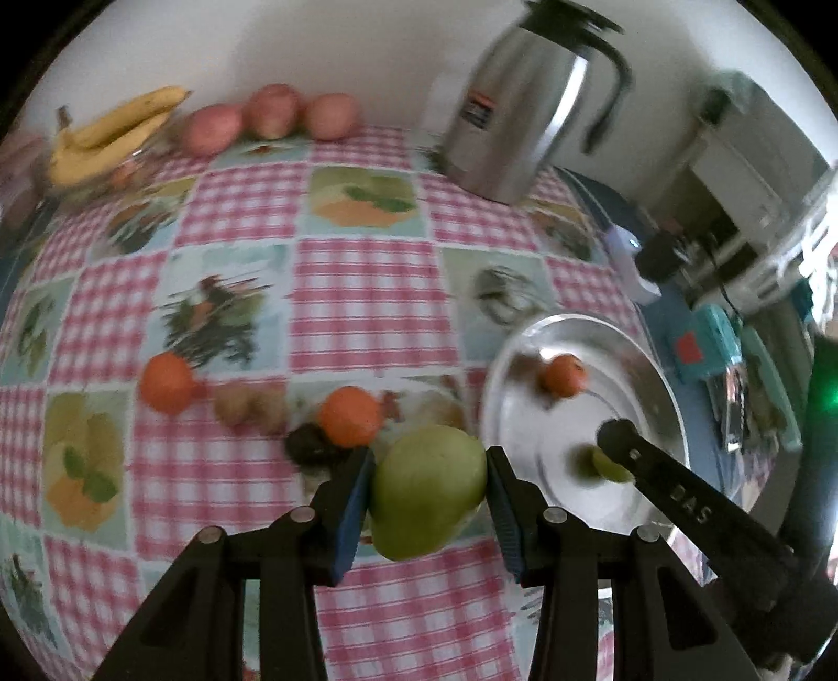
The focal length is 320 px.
[request] Would the small orange at 350,417 make it through a 0.83 inches-wide passage?
[reply] no
[request] Which is at less depth: the green fruit at 429,481 or the plate?
[reply] the green fruit
[request] Please tell me the depth of the small orange at 350,417 as seen from the camera. Roughly is fine.
[reply] 7 inches
